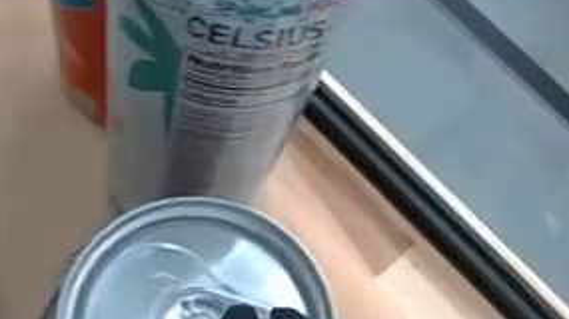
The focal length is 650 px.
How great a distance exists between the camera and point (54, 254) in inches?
9.50

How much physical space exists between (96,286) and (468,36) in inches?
68.96

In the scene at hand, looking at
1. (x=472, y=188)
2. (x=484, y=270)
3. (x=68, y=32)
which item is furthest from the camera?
(x=472, y=188)

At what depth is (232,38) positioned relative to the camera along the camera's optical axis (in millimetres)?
130

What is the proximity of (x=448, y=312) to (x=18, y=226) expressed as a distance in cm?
29.0

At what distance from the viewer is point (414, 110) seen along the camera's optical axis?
5.270 feet

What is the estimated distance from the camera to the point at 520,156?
5.275ft

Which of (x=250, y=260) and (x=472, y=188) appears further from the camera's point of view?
(x=472, y=188)

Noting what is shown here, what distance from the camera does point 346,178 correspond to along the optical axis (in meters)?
0.461

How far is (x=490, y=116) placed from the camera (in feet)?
5.403

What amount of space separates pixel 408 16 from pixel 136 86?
5.484 ft

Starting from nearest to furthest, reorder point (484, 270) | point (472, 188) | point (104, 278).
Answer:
point (104, 278), point (484, 270), point (472, 188)

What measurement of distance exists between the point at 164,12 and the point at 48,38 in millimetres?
181

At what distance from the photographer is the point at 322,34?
5.48 inches

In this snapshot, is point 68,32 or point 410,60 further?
point 410,60

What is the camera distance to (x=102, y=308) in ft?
0.383

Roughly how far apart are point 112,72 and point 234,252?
0.206ft

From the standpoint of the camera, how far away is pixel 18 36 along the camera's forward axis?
285 millimetres

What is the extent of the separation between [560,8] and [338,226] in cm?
166.3

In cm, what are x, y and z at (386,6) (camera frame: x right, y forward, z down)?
(25.6, 175.4, -38.9)

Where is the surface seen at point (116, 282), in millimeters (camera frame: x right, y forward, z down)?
(-32, 120, 23)

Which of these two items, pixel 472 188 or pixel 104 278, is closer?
pixel 104 278

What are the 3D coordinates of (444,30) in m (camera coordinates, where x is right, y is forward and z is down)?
(0.403, 1.757, -0.326)
